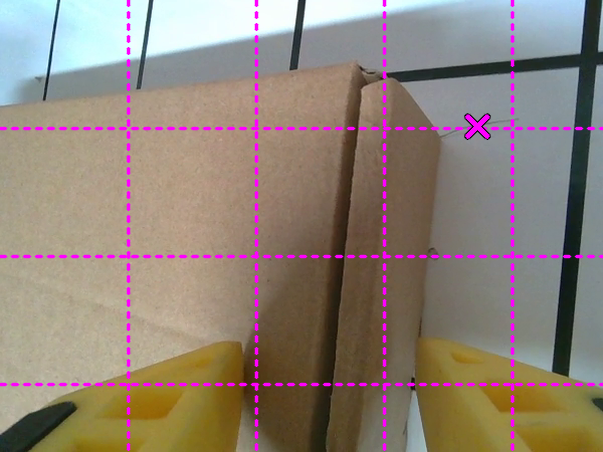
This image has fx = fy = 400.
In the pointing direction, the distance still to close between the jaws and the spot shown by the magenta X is 0.05 m.
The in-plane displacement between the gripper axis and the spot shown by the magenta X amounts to 0.05 m right and 0.04 m up.
